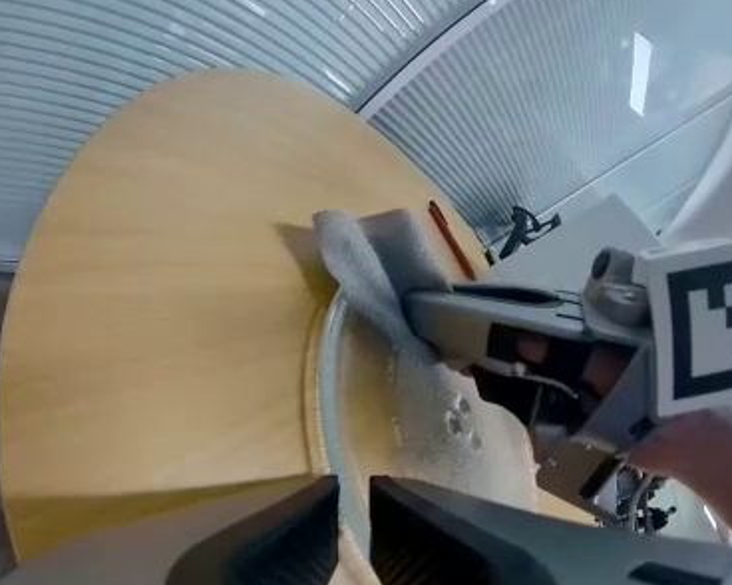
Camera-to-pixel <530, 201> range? 47.4 inches
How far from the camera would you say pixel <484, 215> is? 46.8 inches
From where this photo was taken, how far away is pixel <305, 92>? 14.5 inches
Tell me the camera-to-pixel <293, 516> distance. 2.7 inches
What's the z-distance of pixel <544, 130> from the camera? 33.3 inches
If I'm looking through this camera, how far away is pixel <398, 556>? 3.0 inches
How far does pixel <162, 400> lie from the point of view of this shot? 3.0 inches
